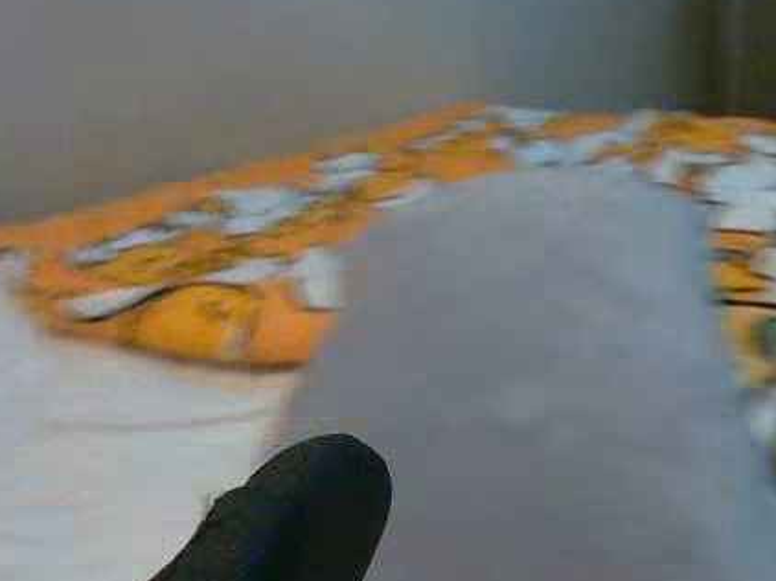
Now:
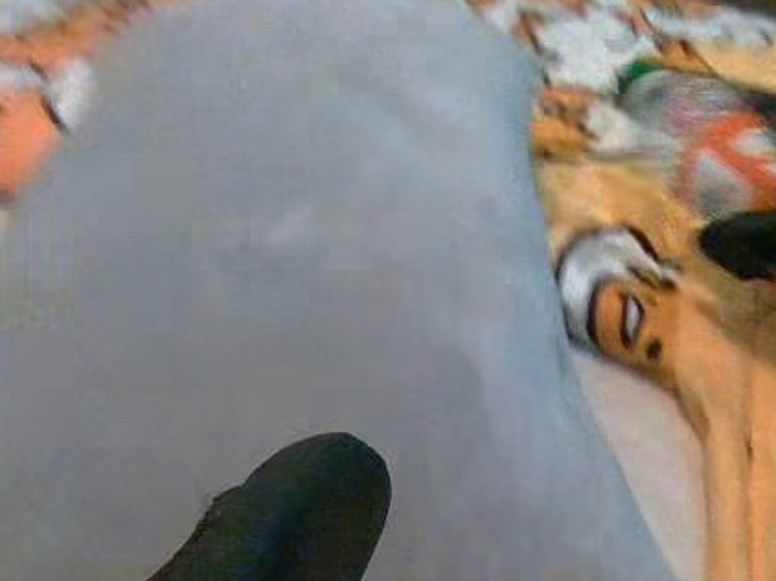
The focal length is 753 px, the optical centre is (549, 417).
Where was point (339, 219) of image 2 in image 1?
[560, 384]
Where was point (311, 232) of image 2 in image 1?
[537, 397]
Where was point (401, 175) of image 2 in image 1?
[611, 340]
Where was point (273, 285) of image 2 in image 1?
[507, 446]
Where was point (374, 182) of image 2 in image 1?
[587, 348]
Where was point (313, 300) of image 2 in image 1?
[542, 459]
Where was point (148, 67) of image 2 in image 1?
[391, 261]
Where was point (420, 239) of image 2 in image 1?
[632, 398]
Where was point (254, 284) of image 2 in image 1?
[491, 445]
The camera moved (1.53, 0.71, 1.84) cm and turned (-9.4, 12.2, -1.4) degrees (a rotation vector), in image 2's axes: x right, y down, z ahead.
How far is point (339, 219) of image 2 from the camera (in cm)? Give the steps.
Same point in image 1: (560, 384)
Lens distortion: small
Corrected for the turn = (560, 384) rotated by (9.4, -12.2, 1.4) degrees = (398, 254)
Shift in x = 398 - 339 = 59 px
Pixels from centre = 398 - 549 = -151 px
Depth = (focal length * move right - pixels from centre * move ahead) / shift = (753 * 1.53 - (-151) * 1.84) / 59 = (1152.09 - (-277.84)) / 59 = 1429.93 / 59 = 24.2 cm
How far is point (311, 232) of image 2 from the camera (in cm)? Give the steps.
Same point in image 1: (537, 397)
Lens distortion: small
Corrected for the turn = (537, 397) rotated by (9.4, -12.2, 1.4) degrees = (374, 267)
Shift in x = 374 - 311 = 63 px
Pixels from centre = 374 - 549 = -175 px
Depth = (focal length * move right - pixels from centre * move ahead) / shift = (753 * 1.53 - (-175) * 1.84) / 63 = (1152.09 - (-322)) / 63 = 1474.09 / 63 = 23.4 cm
